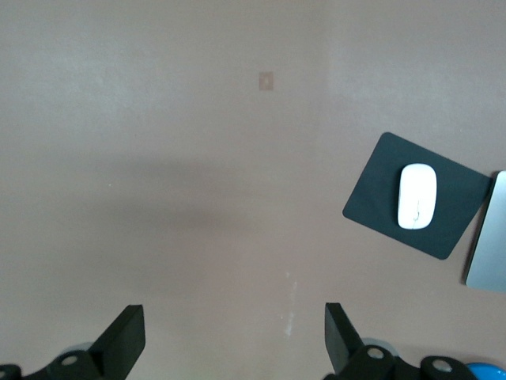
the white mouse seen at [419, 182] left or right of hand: Right
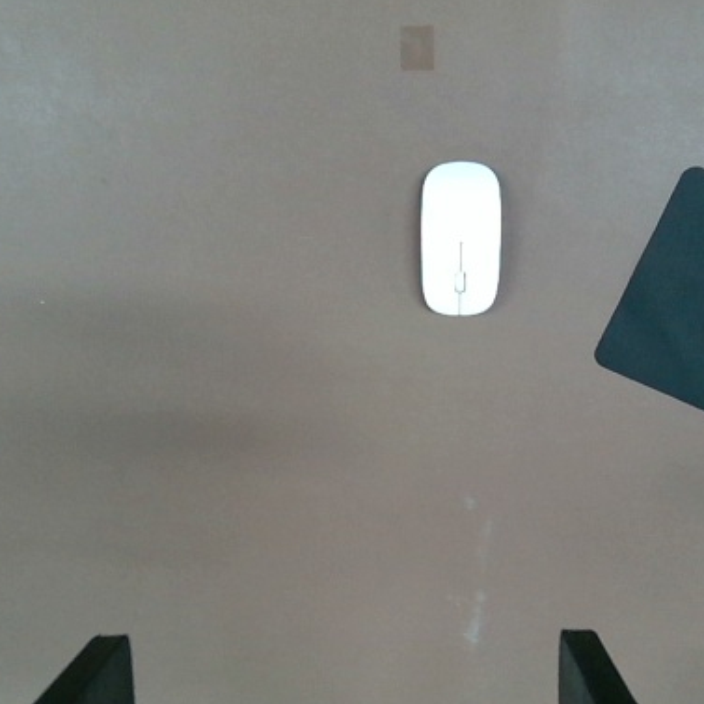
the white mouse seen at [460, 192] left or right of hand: Right
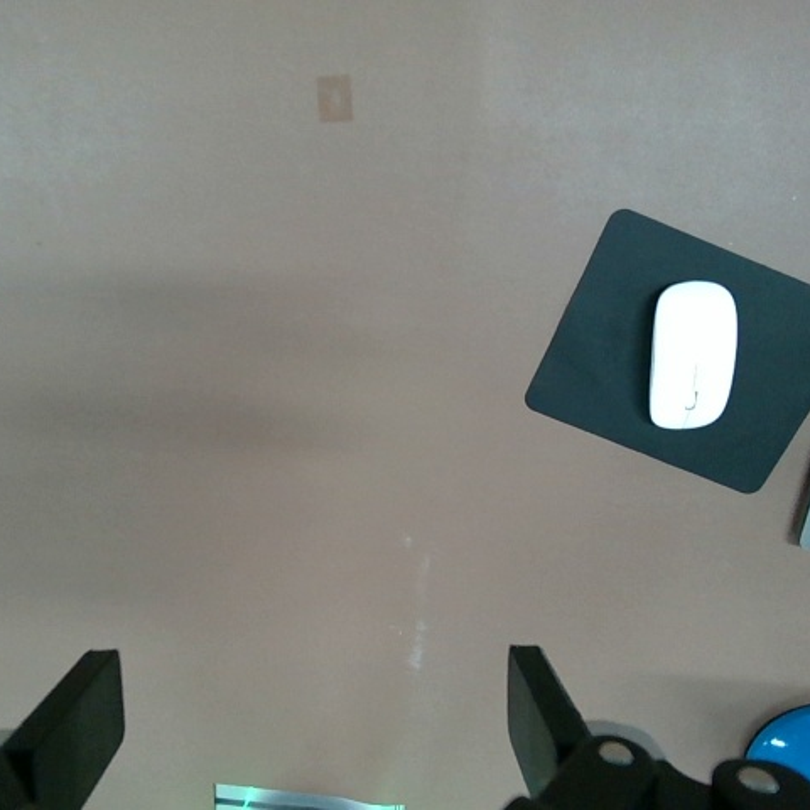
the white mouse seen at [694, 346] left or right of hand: Right
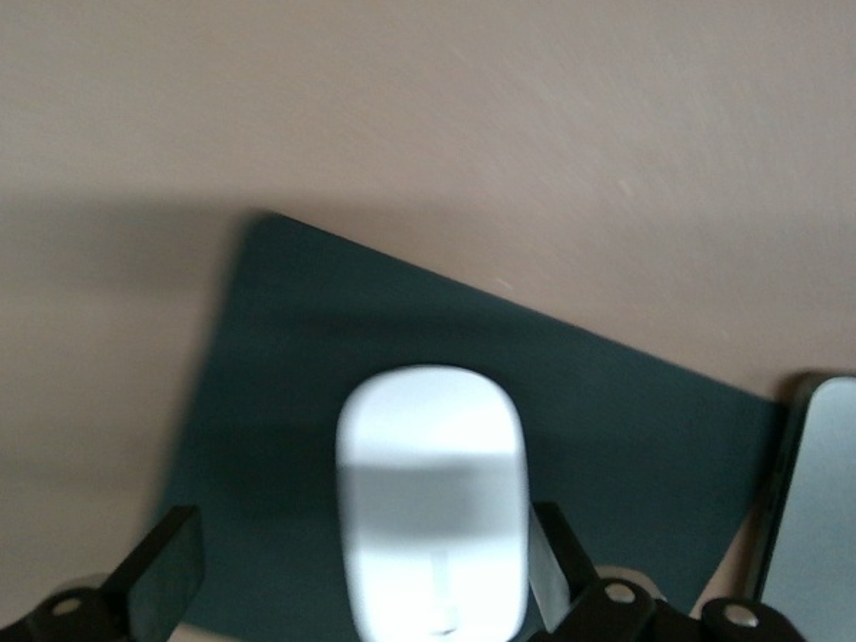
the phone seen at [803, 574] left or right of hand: Right
